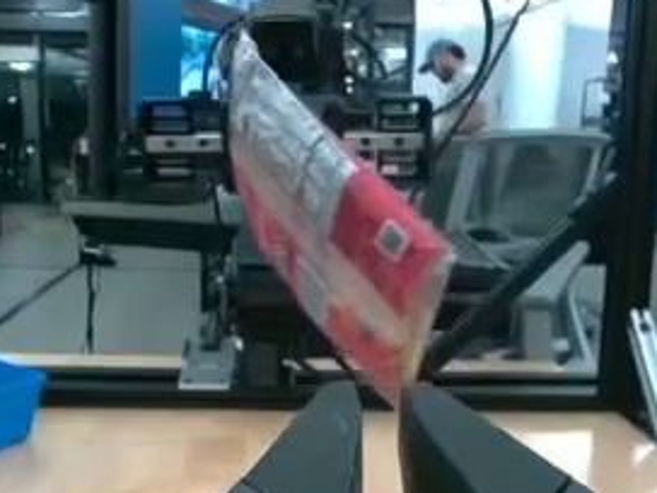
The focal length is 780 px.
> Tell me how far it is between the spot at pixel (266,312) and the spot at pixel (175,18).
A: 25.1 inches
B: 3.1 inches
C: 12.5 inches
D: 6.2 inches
A: 25.1 inches
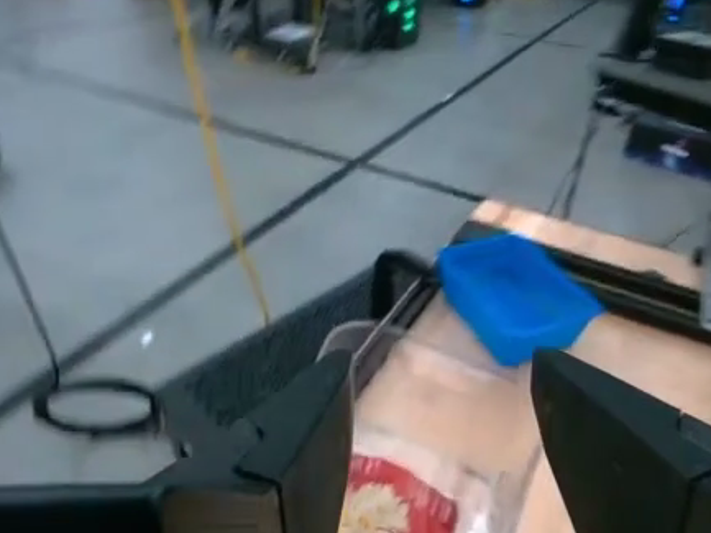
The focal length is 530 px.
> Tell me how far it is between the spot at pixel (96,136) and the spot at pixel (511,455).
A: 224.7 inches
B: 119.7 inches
B: 119.7 inches
